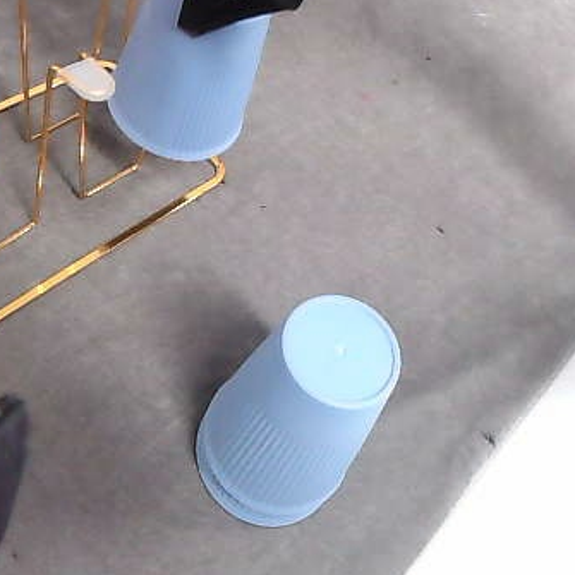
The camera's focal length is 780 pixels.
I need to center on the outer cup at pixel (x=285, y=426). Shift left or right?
left

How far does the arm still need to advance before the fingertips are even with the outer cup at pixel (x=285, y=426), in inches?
7.6 inches

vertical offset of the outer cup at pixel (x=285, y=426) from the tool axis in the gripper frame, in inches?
down by 5.4 inches

